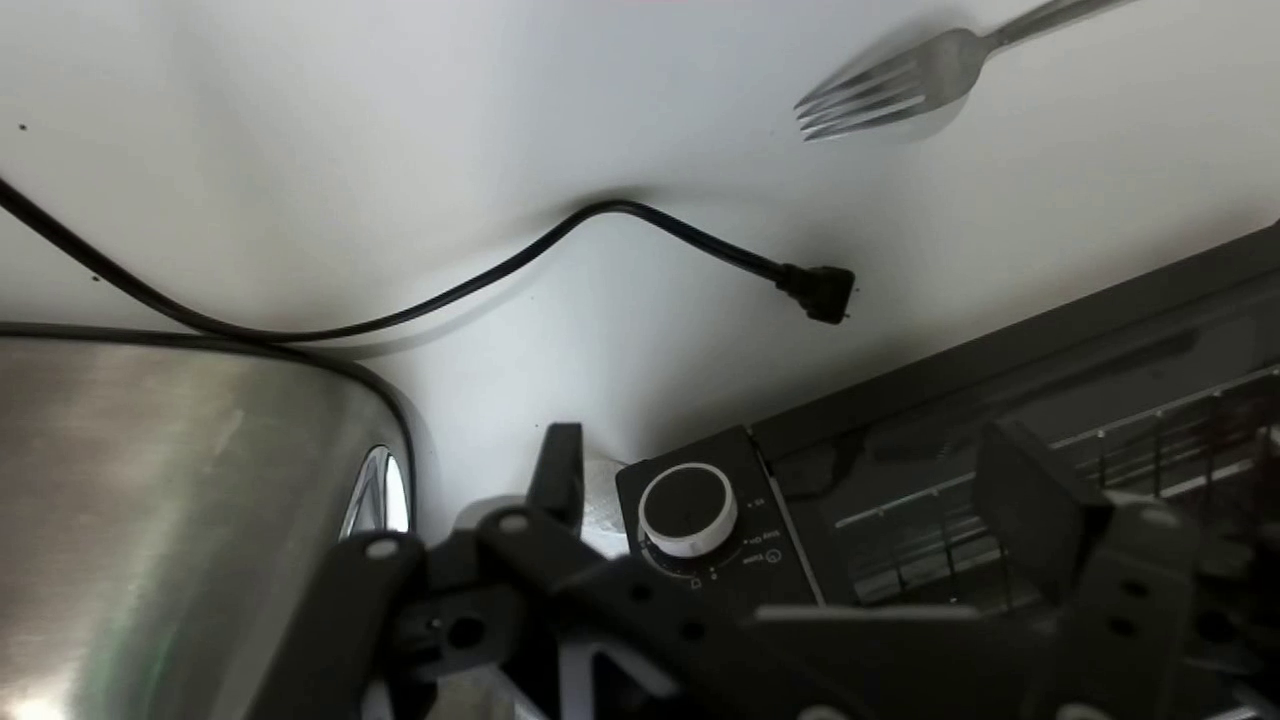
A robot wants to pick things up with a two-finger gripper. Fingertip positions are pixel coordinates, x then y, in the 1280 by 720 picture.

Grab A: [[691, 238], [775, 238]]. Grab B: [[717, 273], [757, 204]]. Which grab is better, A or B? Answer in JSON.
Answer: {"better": "B", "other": "too_narrow"}

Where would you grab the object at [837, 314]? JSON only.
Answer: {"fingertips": [[716, 267], [743, 206]]}

